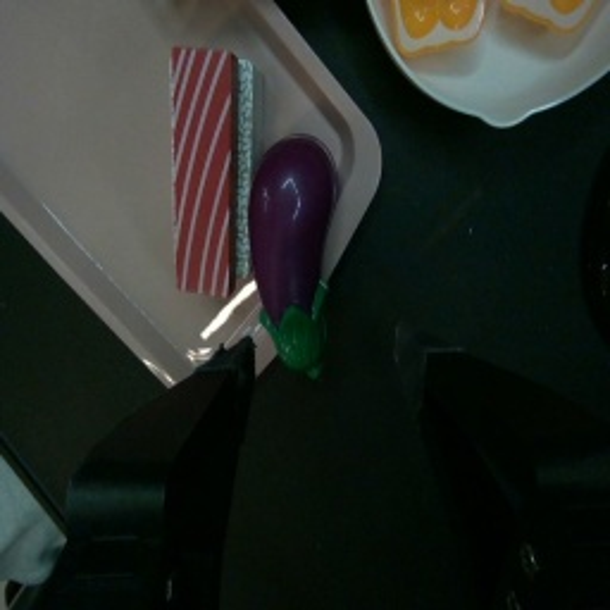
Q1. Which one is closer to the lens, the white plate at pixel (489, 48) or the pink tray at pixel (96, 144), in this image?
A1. white plate

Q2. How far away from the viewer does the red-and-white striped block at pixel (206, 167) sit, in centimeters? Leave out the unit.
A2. 15.9

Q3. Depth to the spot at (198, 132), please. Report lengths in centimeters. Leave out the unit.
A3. 15.7

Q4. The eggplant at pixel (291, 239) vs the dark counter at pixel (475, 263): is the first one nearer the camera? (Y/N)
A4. Y

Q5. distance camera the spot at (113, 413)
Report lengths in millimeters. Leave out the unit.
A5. 237

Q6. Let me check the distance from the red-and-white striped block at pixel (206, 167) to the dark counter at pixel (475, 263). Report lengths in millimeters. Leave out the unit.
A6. 134

